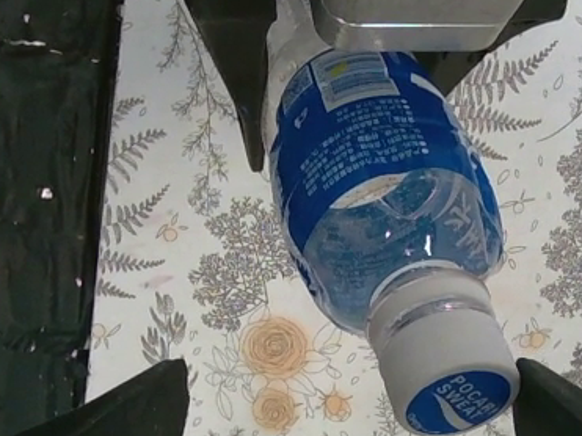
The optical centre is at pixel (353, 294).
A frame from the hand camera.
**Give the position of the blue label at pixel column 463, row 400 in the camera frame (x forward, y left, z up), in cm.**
(12.9, -2.3, -2.2)

